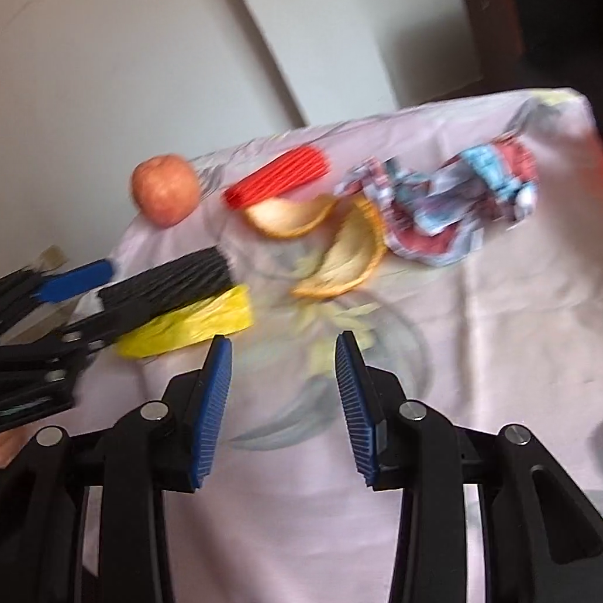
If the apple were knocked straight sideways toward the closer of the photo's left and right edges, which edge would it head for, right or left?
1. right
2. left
2.
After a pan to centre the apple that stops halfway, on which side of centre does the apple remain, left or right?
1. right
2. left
2.
